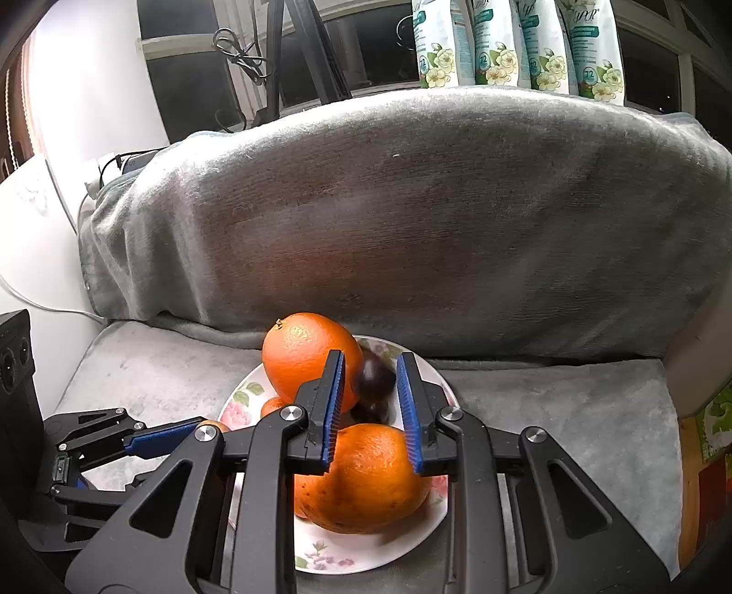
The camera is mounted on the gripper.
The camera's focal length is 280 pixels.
Compared with point (326, 334), is point (399, 83) closer to the camera?
[A] Yes [B] No
Answer:
B
For this image, determine the depth of point (198, 372).
[A] 39 centimeters [B] 26 centimeters
Answer:
B
Point (456, 107) further away than point (487, 301)?
[A] Yes [B] No
Answer:
B
Is point (453, 103) less than 23 centimeters away from where the picture was taken?
[A] No [B] Yes
Answer:
B
How far away from the viewer does point (518, 261) sit?
[A] 15 centimeters [B] 58 centimeters [C] 29 centimeters
Answer:
A
